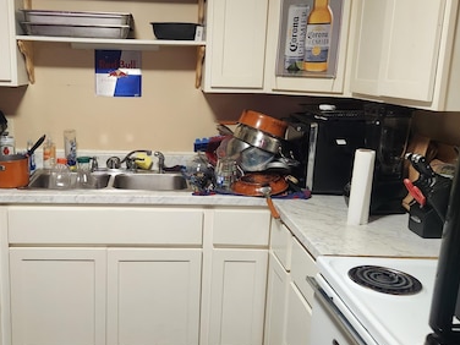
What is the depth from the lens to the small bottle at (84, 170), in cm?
250.6
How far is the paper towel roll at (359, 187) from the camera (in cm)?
175.8
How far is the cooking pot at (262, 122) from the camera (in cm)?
222.5
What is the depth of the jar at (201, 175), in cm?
243.0
